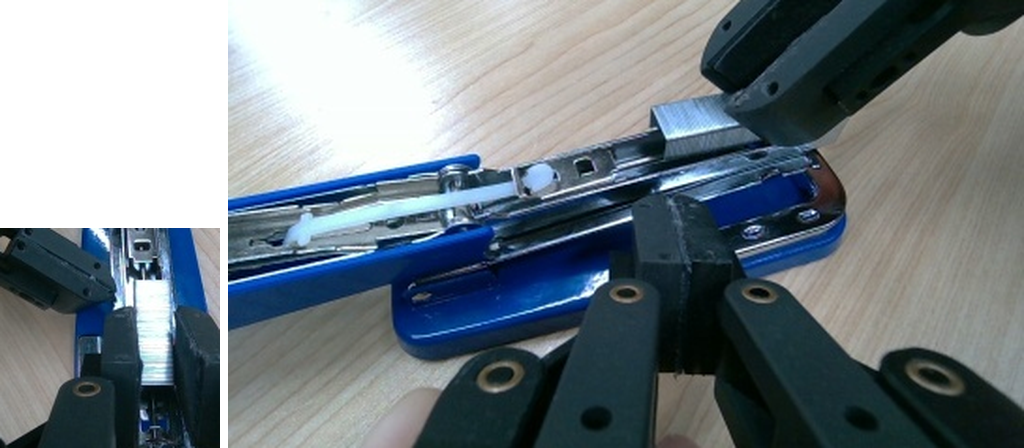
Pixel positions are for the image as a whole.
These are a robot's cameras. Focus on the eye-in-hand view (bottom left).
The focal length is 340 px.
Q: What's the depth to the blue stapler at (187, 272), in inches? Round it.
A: around 6 in
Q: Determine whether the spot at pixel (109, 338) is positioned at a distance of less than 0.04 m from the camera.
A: no
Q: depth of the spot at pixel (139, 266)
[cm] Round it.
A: around 13 cm
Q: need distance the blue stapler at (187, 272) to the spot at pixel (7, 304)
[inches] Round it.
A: around 3 in
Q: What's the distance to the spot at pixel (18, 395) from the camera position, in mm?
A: around 145 mm
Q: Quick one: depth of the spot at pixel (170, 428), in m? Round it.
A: around 0.10 m
